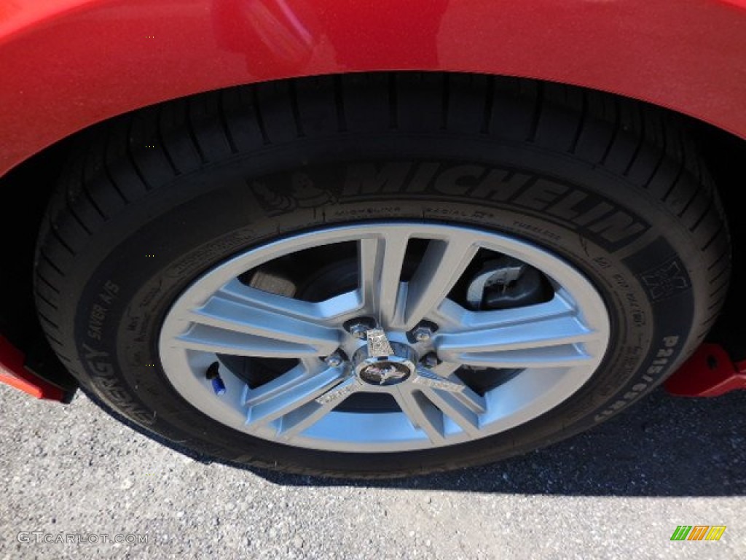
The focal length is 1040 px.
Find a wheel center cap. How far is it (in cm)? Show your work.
Position in the image: (383, 361)
Endpoints: (352, 356), (415, 366)
Apparent size = √((415 - 352)² + (366 - 356)²) = 64 px
Physical size ≈ 6.9 cm
Depth = focal length × physical size / apparent size = 1040 × 6.9 / 64 = 112.1 cm
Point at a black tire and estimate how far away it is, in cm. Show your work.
Position in the image: (380, 173)
Endpoints: (41, 246), (720, 214)
Apparent size = √((720 - 41)² + (246 - 214)²) = 680 px
Physical size ≈ 61.8 cm
Depth = focal length × physical size / apparent size = 1040 × 61.8 / 680 = 94.5 cm
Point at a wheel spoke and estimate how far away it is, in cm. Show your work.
Position in the image: (258, 325)
Endpoints: (186, 318), (339, 335)
Apparent size = √((339 - 186)² + (335 - 318)²) = 154 px
Physical size ≈ 16.0 cm
Depth = focal length × physical size / apparent size = 1040 × 16.0 / 154 = 108.1 cm
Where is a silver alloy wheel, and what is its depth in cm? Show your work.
Position in the image: (398, 312)
Endpoints: (159, 349), (607, 335)
Apparent size = √((607 - 159)² + (349 - 335)²) = 448 px
Physical size ≈ 48.3 cm
Depth = focal length × physical size / apparent size = 1040 × 48.3 / 448 = 112.1 cm
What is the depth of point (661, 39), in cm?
81.9
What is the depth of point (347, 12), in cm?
80.5
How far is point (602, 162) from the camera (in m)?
0.919
